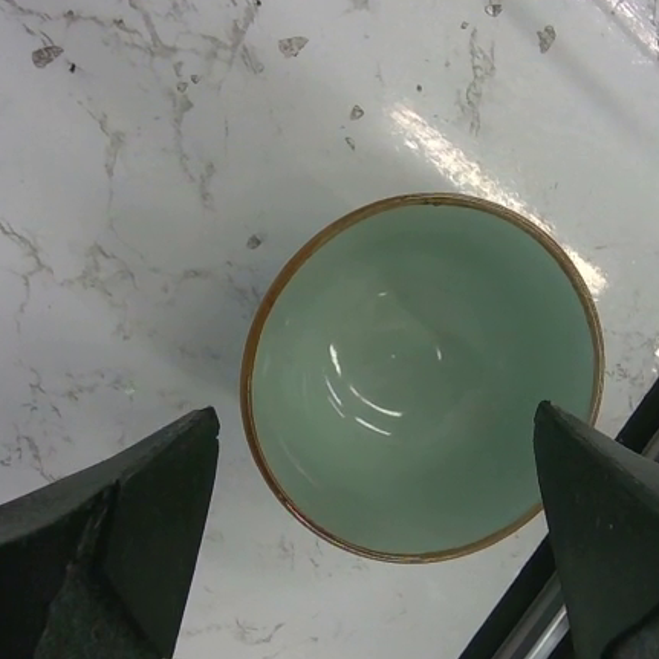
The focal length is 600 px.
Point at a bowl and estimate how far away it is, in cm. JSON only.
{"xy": [412, 337], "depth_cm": 23.8}
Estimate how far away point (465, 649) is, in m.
0.282
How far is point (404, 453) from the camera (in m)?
0.231
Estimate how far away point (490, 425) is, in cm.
22.8
